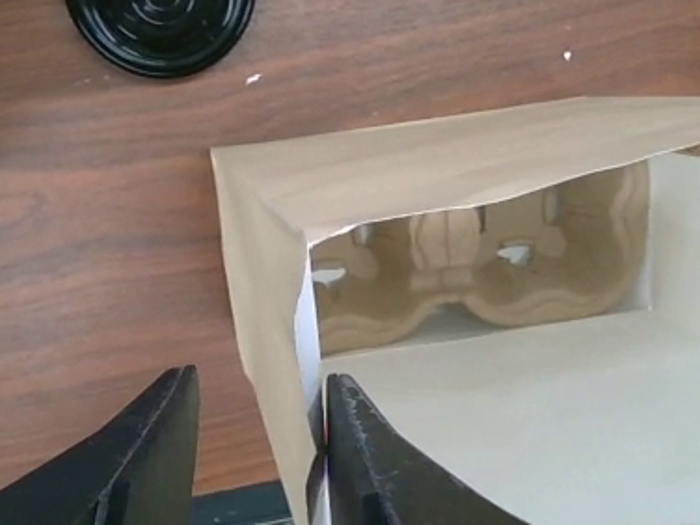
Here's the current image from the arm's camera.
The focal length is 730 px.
what is the distance from camera to the spot at pixel (x=198, y=365) minus the distance to the spot at pixel (x=131, y=45)
In centimeters, please. Answer: about 5.8 cm
Depth reading at the spot at pixel (x=80, y=198)? In centimeters, please. Answer: about 36.5 cm
I want to know how far the spot at pixel (x=127, y=15) is from the camera. In centimeters, please. Answer: about 33.9 cm
Could you estimate how far the spot at pixel (x=181, y=514) is from the camera? In centimeters, please. Answer: about 11.5 cm
Is the spot at pixel (x=88, y=120) further back in the scene than the spot at pixel (x=667, y=53)? (Y/N) Answer: N
